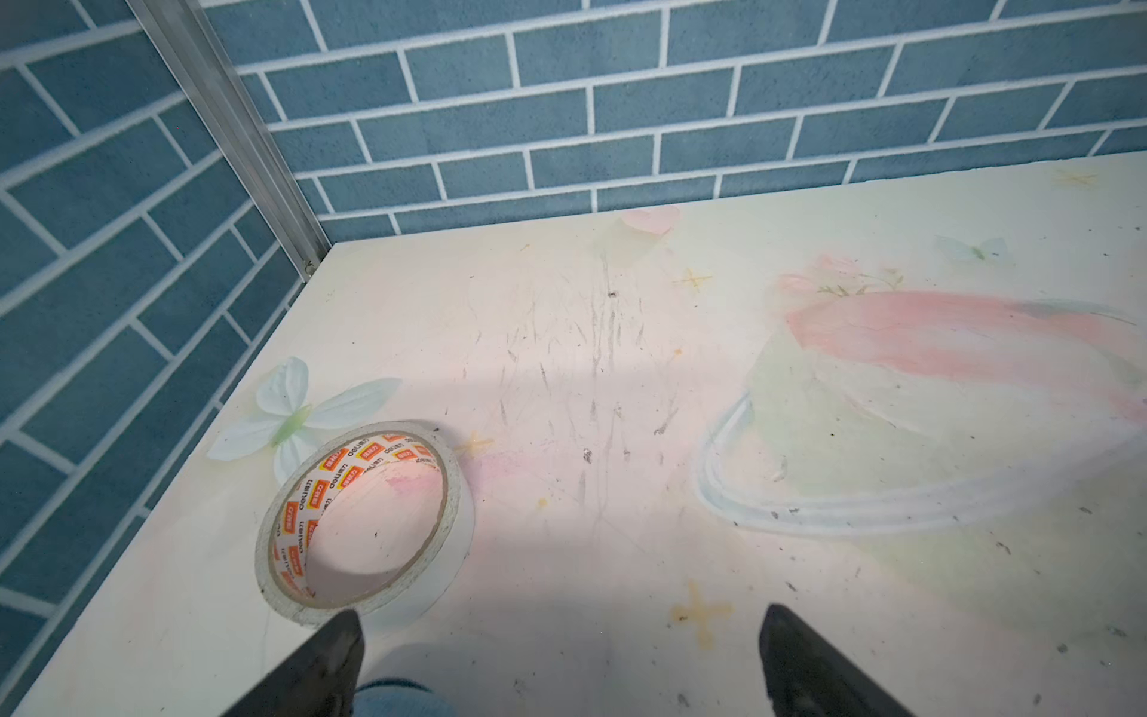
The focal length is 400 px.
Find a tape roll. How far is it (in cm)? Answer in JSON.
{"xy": [392, 441], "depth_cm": 21.7}
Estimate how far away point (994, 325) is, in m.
0.242
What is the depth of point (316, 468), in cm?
20.6
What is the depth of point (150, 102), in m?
0.305
